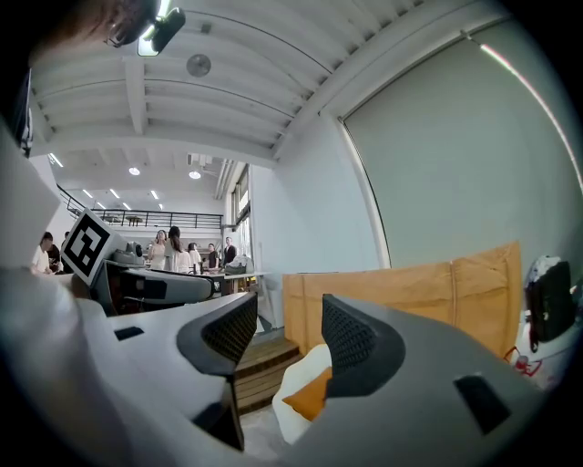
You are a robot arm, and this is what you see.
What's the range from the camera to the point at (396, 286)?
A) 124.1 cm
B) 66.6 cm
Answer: B) 66.6 cm
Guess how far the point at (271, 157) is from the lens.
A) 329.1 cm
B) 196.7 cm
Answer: B) 196.7 cm
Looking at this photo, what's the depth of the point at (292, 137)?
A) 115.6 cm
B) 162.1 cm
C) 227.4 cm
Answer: B) 162.1 cm
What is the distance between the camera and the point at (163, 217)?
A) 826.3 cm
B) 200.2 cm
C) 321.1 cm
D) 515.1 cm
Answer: D) 515.1 cm
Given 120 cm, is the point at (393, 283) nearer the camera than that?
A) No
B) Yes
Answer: B) Yes
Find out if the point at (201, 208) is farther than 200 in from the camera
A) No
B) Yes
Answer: B) Yes
